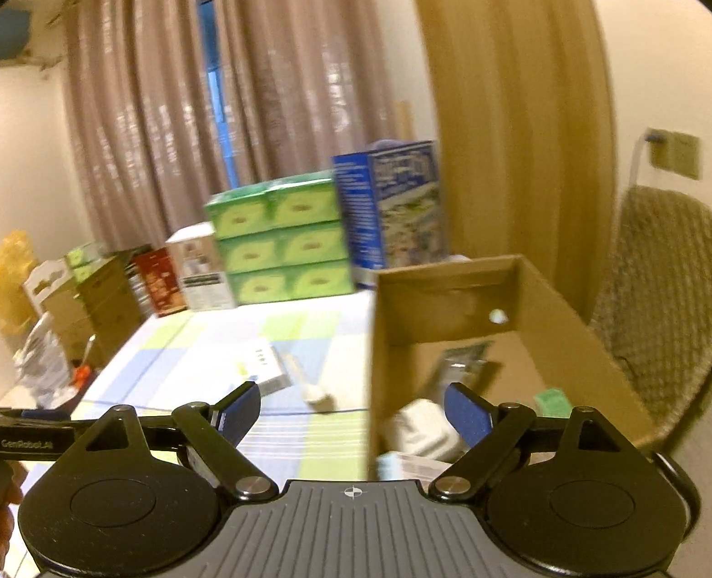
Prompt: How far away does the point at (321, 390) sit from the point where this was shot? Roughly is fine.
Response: 45 centimetres.

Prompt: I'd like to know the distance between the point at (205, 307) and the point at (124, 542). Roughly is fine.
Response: 77 centimetres.

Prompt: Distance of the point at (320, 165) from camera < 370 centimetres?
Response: Yes.

